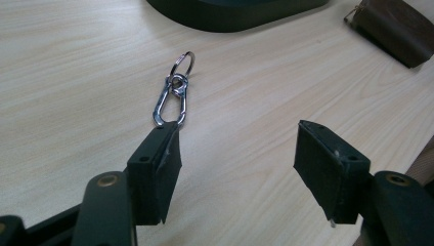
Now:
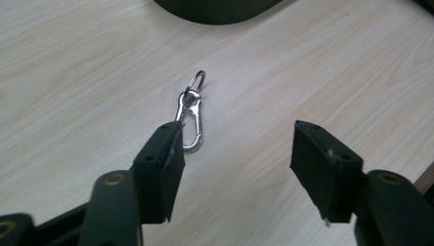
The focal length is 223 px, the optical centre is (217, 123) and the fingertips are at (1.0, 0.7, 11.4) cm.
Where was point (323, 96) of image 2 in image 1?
[305, 99]
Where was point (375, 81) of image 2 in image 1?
[348, 93]
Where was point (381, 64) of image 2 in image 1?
[352, 81]
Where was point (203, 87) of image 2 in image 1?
[190, 76]
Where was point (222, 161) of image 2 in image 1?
[206, 144]
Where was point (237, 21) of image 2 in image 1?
[227, 31]
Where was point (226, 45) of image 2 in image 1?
[215, 47]
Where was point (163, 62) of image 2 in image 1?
[153, 51]
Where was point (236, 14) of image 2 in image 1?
[227, 26]
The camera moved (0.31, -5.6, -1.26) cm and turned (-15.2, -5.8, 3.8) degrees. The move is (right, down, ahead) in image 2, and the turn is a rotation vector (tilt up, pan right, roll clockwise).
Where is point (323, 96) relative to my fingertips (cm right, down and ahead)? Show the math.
Same point in image 1: (305, 99)
Lens distortion: small
Corrected for the turn = (305, 99) rotated by (15.2, 5.8, -3.8) degrees = (336, 25)
Shift in y = 25 - 96 = -71 px
Pixels from centre = 25 - 123 = -98 px
Depth = (focal length × move down - pixels from centre × move ahead) / shift = (223 × (-5.6) - (-98) × (-1.26)) / (-71) = (-1248.8 - 123.48) / (-71) = -1372.28 / (-71) = 19.3 cm
Right of the camera = (x - centre x) × depth / focal length = (323 - 217) × 19.3 / 223 = 9.2 cm
Down from the camera = (y - centre y) × depth / focal length = (96 - 123) × 19.3 / 223 = -2.3 cm
From the fingertips = (right, down, depth) - fingertips = (9.2, -2.3, 19.3) - (1.0, 0.7, 11.4) = (8.2, -3.0, 7.9) cm
Between the fingers? no
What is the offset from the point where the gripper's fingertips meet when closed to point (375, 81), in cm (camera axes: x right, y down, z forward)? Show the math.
Same point in image 1: (348, 93)
Lens distortion: small
Corrected for the turn = (348, 93) rotated by (15.2, 5.8, -3.8) degrees = (389, 13)
Shift in y = 13 - 81 = -68 px
Pixels from centre = 13 - 123 = -110 px
Depth = (focal length × move down - pixels from centre × move ahead) / shift = (223 × (-5.6) - (-110) × (-1.26)) / (-68) = (-1248.8 - 138.6) / (-68) = -1387.4 / (-68) = 20.4 cm
Right of the camera ≈ 14.6 cm
Down from the camera ≈ -3.9 cm
From the fingertips = (right, down, depth) - fingertips = (14.6, -3.9, 20.4) - (1.0, 0.7, 11.4) = (13.6, -4.6, 9.0) cm
Between the fingers? no
